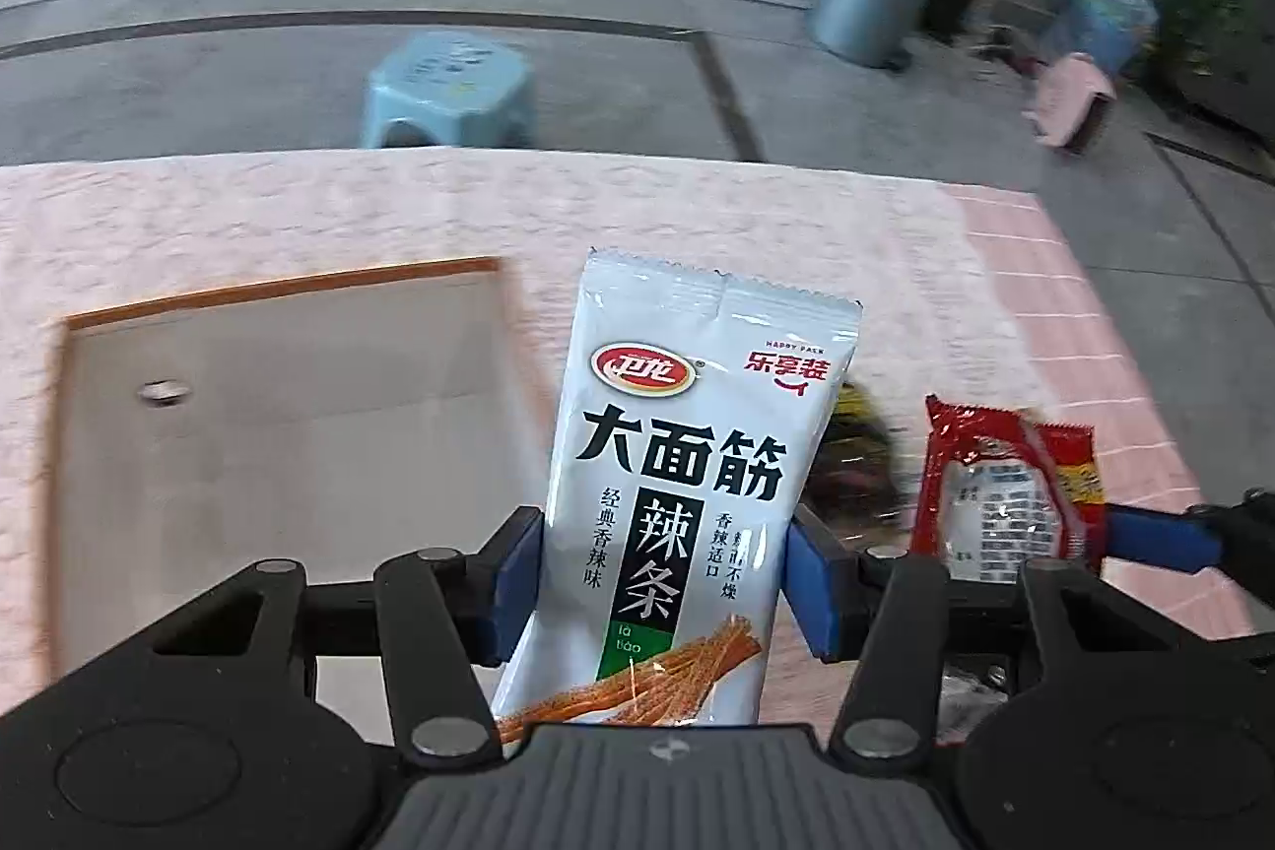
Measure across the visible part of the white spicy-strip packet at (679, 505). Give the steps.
True size ~ 7.8 cm
Edge pixels: (649, 658), (725, 277)
Apparent size = sqrt((725 - 649)**2 + (658 - 277)**2) = 389 px
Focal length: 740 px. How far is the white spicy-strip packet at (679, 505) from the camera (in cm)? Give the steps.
Distance from the camera = focal length * true size / apparent size = 740 * 7.8 / 389 = 14.8 cm
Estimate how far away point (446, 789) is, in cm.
5.1
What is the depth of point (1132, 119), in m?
2.039
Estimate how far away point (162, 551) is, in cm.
30.6
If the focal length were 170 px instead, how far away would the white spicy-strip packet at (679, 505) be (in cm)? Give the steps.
Distance from the camera = focal length * true size / apparent size = 170 * 7.8 / 389 = 3.4 cm
